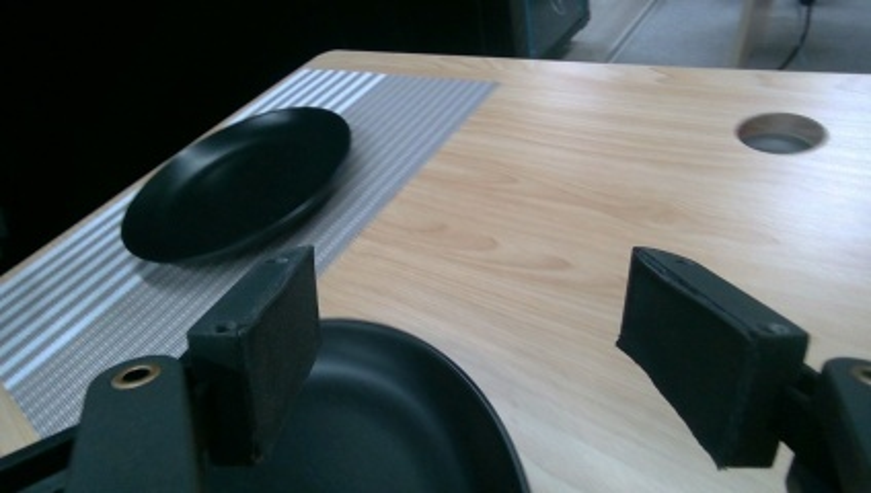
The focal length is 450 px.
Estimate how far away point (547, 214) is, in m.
0.303
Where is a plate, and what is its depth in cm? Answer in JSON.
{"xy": [241, 187], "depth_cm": 41.4}
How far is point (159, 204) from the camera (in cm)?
40.4
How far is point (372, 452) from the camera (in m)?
0.205
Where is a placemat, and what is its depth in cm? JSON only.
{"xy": [101, 307], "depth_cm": 34.8}
